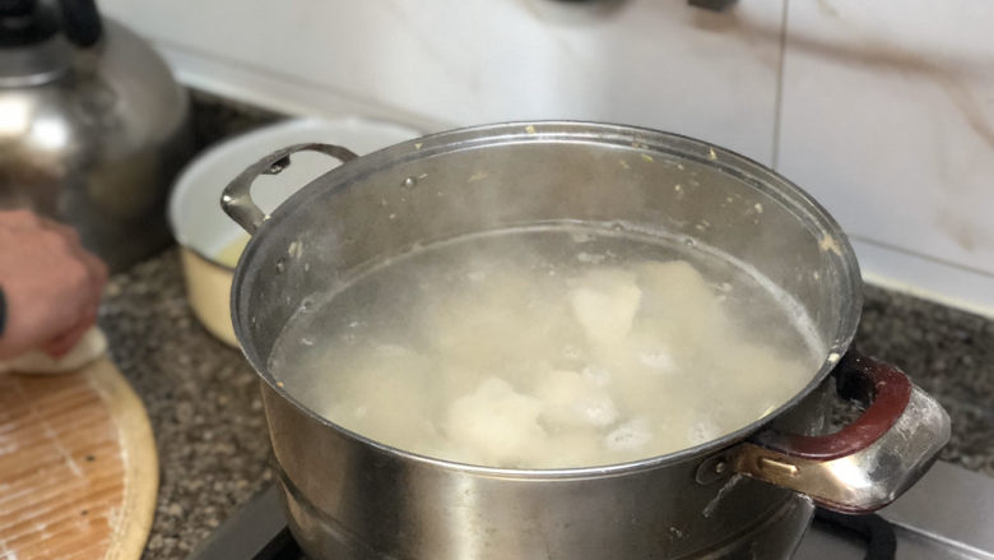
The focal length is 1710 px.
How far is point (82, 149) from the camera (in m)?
1.081
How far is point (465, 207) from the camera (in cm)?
91.1
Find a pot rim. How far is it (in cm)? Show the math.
Location: (567, 135)
Opposite edges: (236, 268), (858, 263)
Size in pixels = √((858 - 236)² + (268 - 263)²) = 622 px
Real size ≈ 30.8 cm
Depth = focal length · real size / size in pixels = 1710 · 30.8 / 622 = 84.7 cm
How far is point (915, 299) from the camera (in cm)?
97.6
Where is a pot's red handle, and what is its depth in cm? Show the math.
Location: (858, 445)
Opposite edges: (743, 473), (942, 410)
Size in pixels = √((942 - 743)² + (473 - 410)²) = 209 px
Real size ≈ 8.6 cm
Depth = focal length · real size / size in pixels = 1710 · 8.6 / 209 = 70.4 cm
